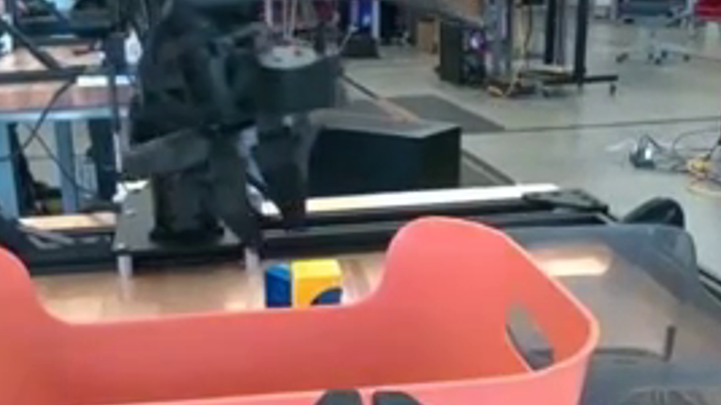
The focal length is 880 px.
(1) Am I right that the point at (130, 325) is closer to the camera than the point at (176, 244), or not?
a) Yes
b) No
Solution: a)
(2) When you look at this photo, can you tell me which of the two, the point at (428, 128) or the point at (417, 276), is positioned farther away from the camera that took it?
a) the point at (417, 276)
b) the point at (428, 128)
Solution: b)
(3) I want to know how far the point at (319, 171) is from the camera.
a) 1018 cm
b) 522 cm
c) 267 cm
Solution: c)
